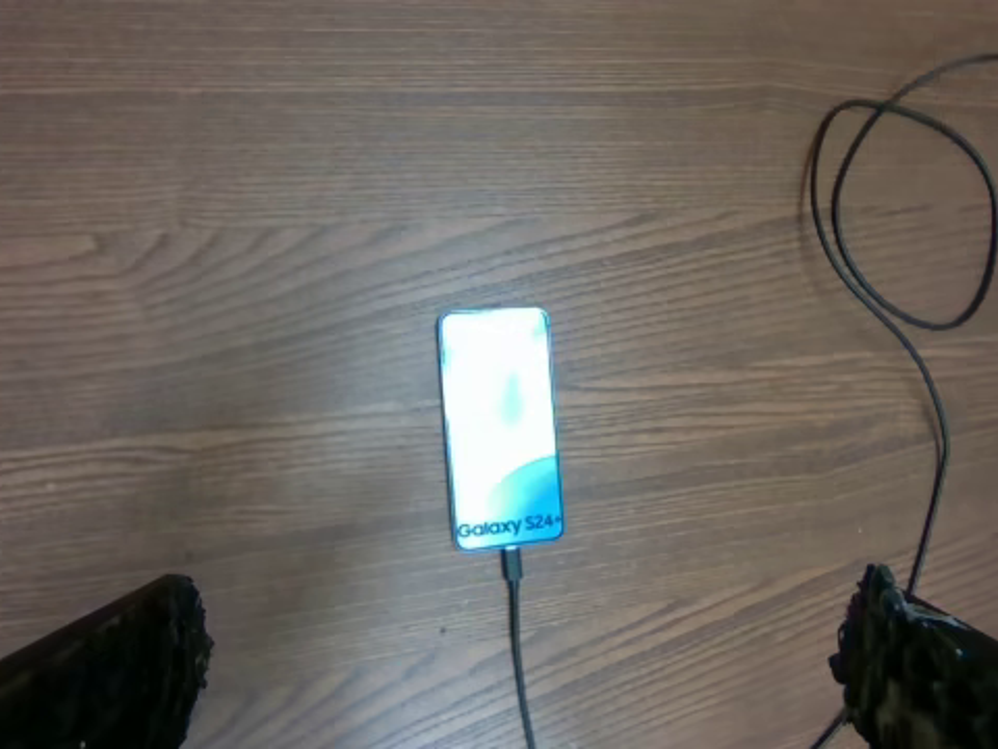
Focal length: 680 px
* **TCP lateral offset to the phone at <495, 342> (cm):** left: 2.7
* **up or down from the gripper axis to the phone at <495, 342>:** down
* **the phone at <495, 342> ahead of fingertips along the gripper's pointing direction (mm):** 348
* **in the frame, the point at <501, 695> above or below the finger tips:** below
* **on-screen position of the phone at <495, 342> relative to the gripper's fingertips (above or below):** above
